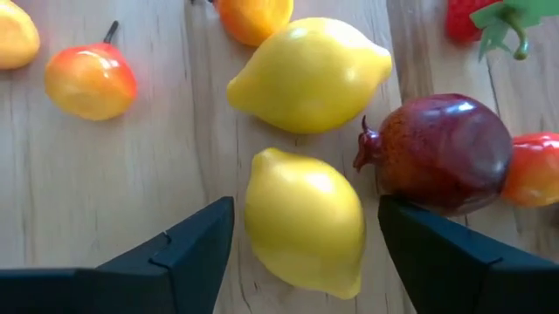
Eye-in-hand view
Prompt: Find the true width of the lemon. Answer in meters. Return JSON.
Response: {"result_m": 0.04}

